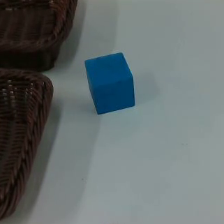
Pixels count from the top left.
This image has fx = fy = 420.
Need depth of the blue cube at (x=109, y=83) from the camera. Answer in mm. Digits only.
491
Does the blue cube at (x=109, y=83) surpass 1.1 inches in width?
yes
